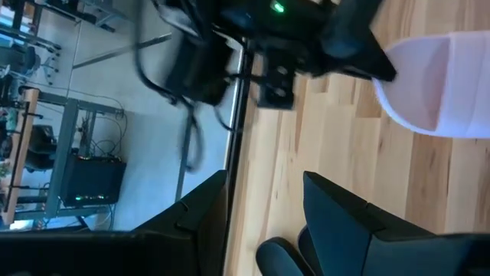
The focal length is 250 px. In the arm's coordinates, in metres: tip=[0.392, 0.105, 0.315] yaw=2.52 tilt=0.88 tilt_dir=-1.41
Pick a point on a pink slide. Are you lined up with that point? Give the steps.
Pink slide: at (440, 84)
Spot straight below the gripper: (402, 192)
Offset right in the picture: about 0.065 m
Offset up in the picture: about 0.090 m
Picture right, in the arm's axes = (cos(yaw), sin(yaw)) = (cos(2.52), sin(2.52)) = (-0.813, 0.582)
Picture up, in the arm's axes = (-sin(yaw), cos(yaw)) = (-0.582, -0.813)
Move = offset right * picture right + offset up * picture up = 0.065 * (-0.813, 0.582) + 0.090 * (-0.582, -0.813) = (-0.105, -0.035) m
Target = tip + move = (0.392, 0.105) + (-0.105, -0.035) = (0.287, 0.070) m
Length of the move = sqrt((-0.105)^2 + (-0.035)^2) = 0.111 m
Lined up (within 0.02 m)? 0.111 >= 0.02, so no
